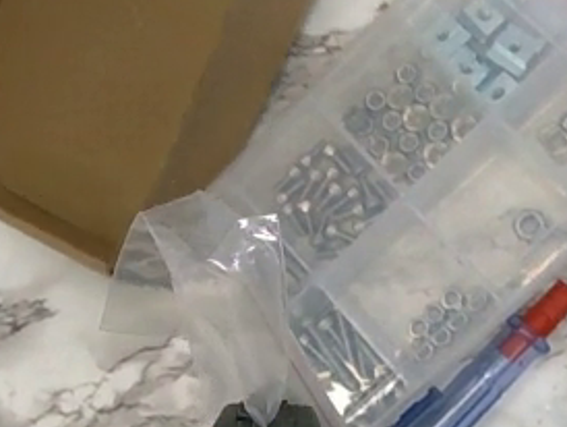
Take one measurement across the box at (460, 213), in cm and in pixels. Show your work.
Actual size ≈ 15.0 cm
Edge pixels: (330, 72), (535, 294)
Size in pixels = √((535 - 330)² + (294 - 72)²) = 302 px
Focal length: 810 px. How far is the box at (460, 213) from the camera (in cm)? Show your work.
Depth = focal length · actual size / size in pixels = 810 · 15.0 / 302 = 40.2 cm
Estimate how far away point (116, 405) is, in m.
0.42
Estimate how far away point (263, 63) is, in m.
0.39
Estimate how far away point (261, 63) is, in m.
0.39
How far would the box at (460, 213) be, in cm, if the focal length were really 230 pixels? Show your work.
Depth = focal length · actual size / size in pixels = 230 · 15.0 / 302 = 11.4 cm
